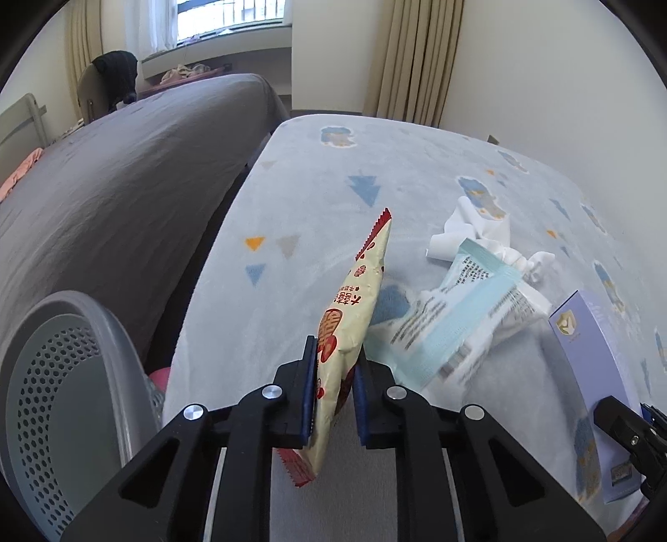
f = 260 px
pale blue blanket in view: true
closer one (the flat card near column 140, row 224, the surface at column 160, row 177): not in view
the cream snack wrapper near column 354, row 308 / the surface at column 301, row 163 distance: 22 centimeters
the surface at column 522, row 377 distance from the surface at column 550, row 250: 18 centimeters
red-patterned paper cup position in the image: can't see any red-patterned paper cup
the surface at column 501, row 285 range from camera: 12 centimeters
